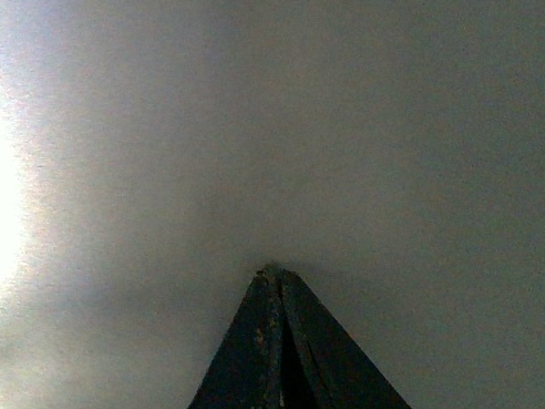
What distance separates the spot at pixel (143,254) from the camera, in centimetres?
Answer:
9.7 cm.
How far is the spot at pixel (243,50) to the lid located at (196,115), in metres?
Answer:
0.015 m.
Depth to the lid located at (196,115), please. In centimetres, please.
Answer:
9.6 cm.
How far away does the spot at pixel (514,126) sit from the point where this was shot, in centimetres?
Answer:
11.1 cm.
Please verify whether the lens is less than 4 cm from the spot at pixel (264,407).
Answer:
No.
